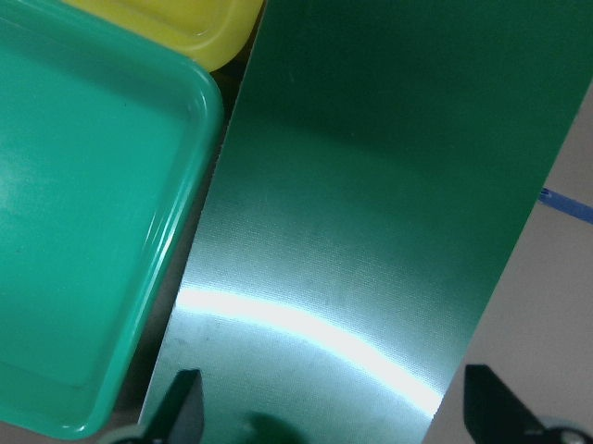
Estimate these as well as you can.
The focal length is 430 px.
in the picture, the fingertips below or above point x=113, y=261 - below
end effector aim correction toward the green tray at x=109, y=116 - left: 121 mm and up: 109 mm
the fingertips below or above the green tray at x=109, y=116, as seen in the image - below
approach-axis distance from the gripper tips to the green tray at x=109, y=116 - 101 mm
